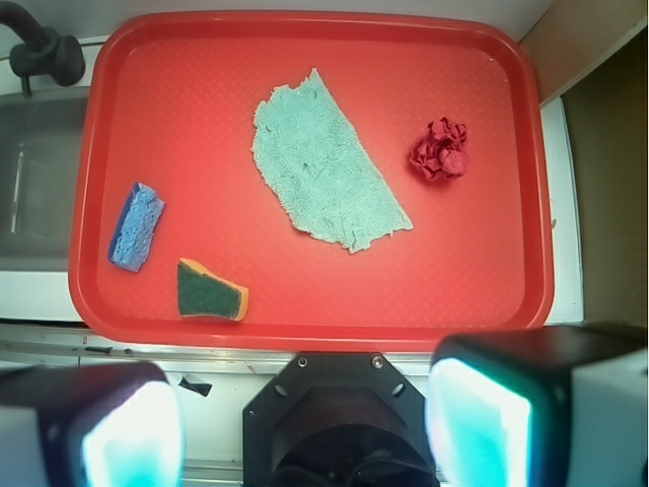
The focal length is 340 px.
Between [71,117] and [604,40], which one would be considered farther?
[71,117]

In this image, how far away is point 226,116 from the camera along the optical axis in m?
0.305

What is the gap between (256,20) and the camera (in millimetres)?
301

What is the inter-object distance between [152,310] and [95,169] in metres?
0.138

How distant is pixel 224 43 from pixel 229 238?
0.190 meters

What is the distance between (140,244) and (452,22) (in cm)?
35.5

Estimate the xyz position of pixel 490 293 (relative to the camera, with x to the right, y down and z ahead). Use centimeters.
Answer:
(16.3, 4.0, 29.4)

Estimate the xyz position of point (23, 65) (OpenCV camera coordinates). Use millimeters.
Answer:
(-268, -172, 280)

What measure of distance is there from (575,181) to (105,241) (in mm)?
447

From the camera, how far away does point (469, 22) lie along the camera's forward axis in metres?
0.305

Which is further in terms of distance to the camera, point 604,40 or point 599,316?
point 599,316

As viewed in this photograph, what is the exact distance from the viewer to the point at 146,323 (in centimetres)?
28.6

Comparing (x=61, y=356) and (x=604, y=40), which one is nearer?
(x=604, y=40)

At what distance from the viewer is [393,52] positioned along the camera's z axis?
313 mm

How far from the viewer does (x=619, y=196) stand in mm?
261

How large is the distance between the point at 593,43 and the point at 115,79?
1.368 ft

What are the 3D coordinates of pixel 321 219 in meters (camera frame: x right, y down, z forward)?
(0.012, -0.025, 0.296)

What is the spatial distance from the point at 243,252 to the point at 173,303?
76mm

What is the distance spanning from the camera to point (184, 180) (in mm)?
299

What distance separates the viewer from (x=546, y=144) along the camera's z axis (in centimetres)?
31.1

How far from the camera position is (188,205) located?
11.71 inches
